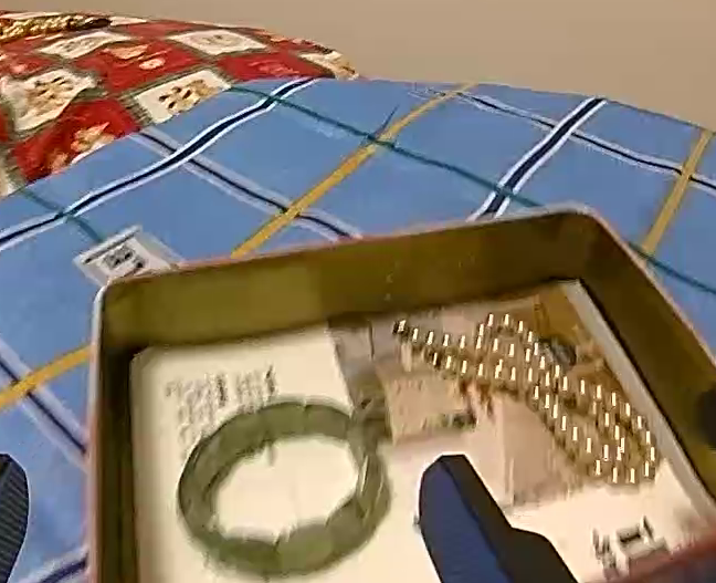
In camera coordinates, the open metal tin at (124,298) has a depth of 23.4 centimetres.
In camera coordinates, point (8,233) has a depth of 29.3 centimetres.
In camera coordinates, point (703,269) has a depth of 30.2 centimetres.
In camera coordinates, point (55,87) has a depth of 46.2 centimetres.
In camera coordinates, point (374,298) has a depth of 27.1 centimetres.
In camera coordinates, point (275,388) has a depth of 25.2 centimetres.
